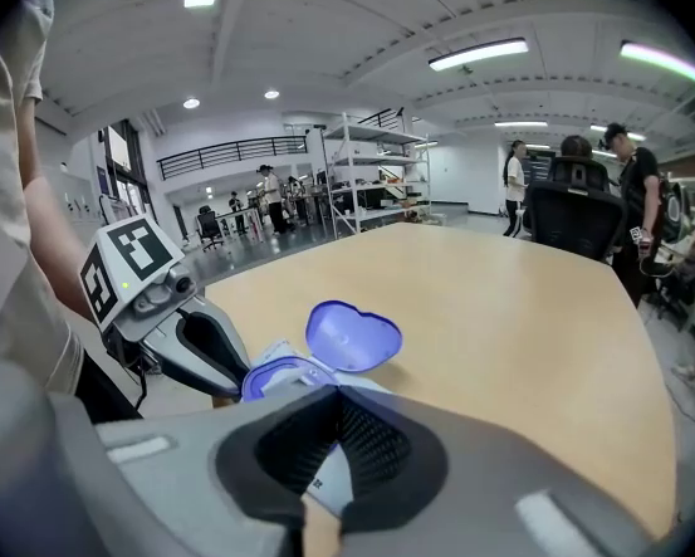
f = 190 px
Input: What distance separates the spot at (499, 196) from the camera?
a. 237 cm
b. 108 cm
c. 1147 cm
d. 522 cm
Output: d
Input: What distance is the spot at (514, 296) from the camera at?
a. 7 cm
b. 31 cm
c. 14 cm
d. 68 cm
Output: b
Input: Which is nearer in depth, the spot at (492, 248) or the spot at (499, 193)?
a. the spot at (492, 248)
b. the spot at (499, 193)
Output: a
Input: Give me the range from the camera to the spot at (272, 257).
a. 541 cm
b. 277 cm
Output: b
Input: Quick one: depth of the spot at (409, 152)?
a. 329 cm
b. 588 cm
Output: a
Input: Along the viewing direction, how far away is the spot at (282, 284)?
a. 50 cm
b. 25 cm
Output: a
